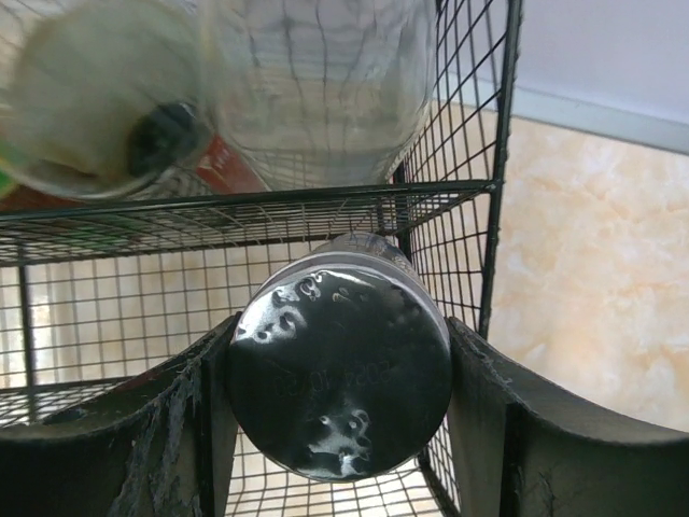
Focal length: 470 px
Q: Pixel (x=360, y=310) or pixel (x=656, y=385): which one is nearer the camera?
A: Pixel (x=360, y=310).
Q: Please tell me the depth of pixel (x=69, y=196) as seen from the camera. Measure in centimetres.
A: 12.9 centimetres.
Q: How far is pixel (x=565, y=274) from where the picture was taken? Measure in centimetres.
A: 33.6 centimetres.
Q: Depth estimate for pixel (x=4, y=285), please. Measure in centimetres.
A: 31.3 centimetres.
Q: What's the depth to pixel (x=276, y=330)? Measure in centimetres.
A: 11.2 centimetres.
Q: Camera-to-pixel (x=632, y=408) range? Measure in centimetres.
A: 33.5 centimetres.
